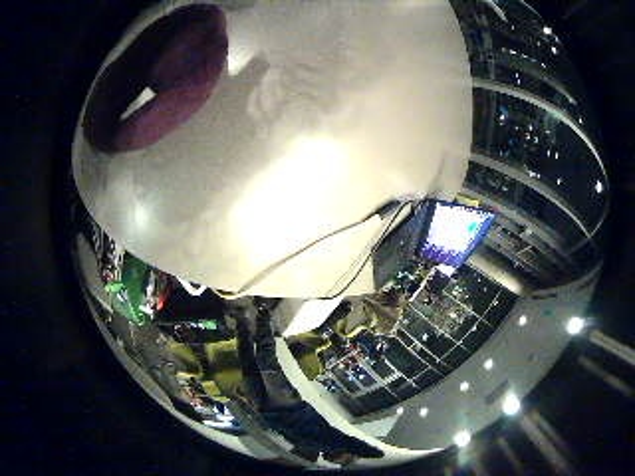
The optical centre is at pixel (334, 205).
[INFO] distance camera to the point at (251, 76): 9 cm
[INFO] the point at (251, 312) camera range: 102 cm
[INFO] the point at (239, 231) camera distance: 14 cm
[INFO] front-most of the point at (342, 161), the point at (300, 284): The point at (342, 161)
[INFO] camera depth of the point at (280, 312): 110 cm
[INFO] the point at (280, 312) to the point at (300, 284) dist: 133 cm
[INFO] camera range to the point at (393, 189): 29 cm
